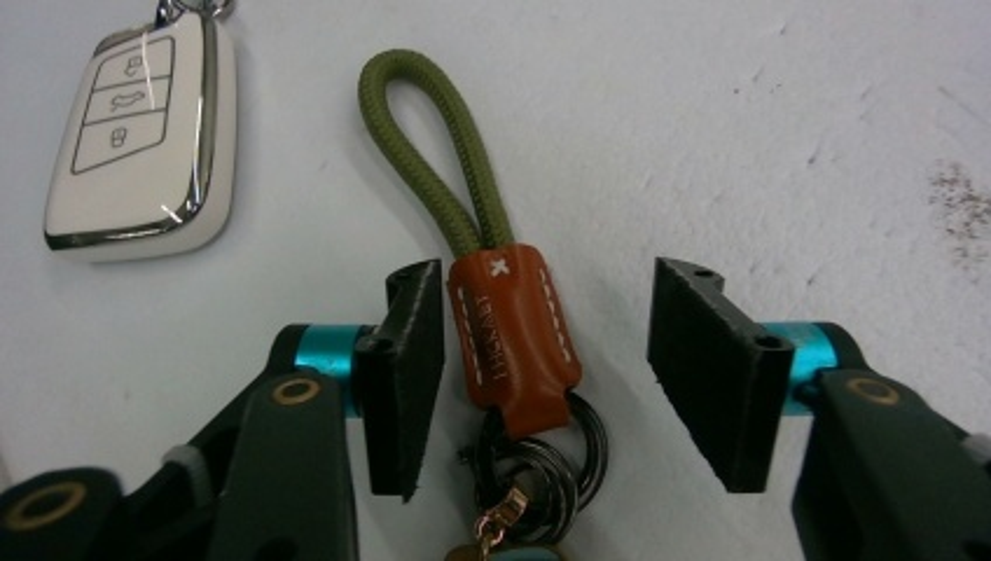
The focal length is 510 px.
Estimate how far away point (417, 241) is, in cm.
12.5
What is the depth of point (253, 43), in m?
0.148
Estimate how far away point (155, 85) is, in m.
0.124
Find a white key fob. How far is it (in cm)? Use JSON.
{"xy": [139, 195], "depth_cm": 11.5}
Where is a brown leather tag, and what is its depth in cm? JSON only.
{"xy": [517, 351], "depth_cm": 10.4}
